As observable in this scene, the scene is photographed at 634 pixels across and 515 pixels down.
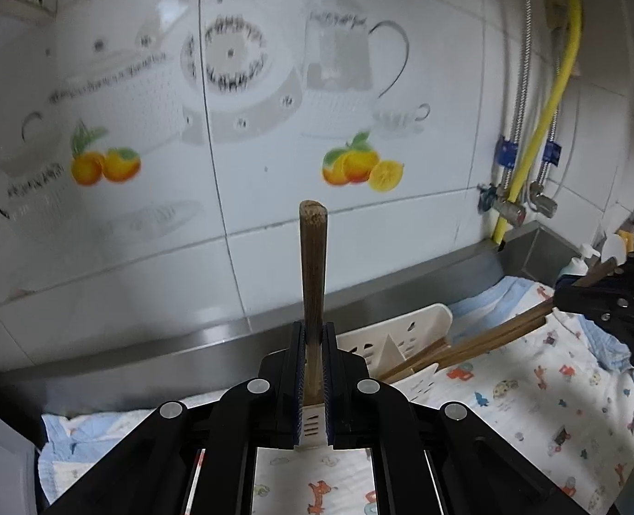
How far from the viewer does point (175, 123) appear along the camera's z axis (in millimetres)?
184

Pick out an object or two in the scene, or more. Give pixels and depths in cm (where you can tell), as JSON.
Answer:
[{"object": "cream plastic utensil caddy", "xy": [407, 329], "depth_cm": 29.1}, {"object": "white cotton cloth", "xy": [518, 403], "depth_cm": 29.9}, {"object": "yellow corrugated hose", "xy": [546, 113]}]

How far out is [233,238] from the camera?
262 millimetres

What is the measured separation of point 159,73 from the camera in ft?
0.512

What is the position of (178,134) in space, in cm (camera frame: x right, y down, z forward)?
(-10.9, -9.8, 19.0)

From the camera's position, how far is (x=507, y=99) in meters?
0.300

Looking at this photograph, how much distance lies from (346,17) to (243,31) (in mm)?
92

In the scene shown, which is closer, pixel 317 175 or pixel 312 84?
pixel 312 84

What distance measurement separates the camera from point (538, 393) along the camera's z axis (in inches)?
11.88

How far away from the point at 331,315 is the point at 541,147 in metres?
0.461

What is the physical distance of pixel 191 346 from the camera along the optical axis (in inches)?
11.10

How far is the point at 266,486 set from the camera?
24.2cm

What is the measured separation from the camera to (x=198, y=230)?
243 mm

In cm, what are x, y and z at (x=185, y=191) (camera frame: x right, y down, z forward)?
(-11.2, -5.6, 21.8)

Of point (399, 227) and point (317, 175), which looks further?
point (399, 227)

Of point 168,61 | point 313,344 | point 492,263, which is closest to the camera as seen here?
point 313,344

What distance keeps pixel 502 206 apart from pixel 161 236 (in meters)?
0.440

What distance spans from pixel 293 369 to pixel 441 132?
315 mm
